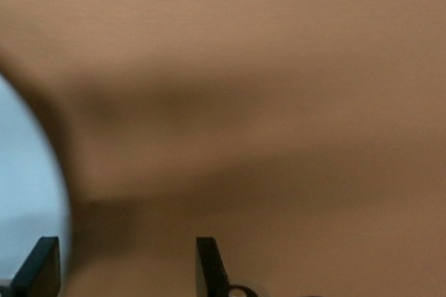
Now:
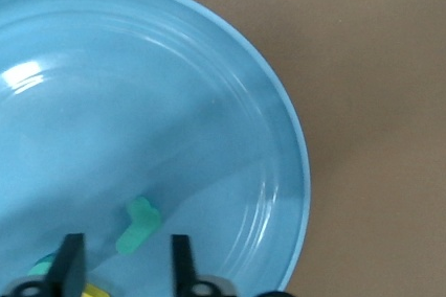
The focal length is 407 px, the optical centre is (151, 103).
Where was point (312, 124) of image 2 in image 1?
[112, 201]
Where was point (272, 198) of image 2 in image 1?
hidden
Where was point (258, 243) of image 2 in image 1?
hidden
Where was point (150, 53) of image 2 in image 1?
out of view
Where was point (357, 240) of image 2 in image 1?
out of view
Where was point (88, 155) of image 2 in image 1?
out of view
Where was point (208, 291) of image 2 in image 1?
on the gripper
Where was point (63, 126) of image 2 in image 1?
out of view
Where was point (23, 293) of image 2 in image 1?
on the gripper
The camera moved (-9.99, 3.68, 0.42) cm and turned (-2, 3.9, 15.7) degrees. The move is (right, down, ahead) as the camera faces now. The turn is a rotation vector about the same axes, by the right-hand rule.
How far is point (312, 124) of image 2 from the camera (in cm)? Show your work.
In image 1: (112, 201)
Lens distortion: small
With the camera's turn undone = (112, 201) rotated by (2, -3.9, -15.7) degrees = (111, 197)
Disparity in x = 111 - 312 = -201 px
Pixels from centre = 111 - 151 = -40 px
Depth = (focal length * move right - pixels from centre * move ahead) / disparity = (407 * (-9.99) - (-40) * 0.42) / (-201) = (-4065.93 - (-16.8)) / (-201) = -4049.13 / (-201) = 20.1 cm
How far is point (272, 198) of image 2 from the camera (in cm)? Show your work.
In image 1: hidden, so can't triangulate
Estimated depth: about 18.8 cm
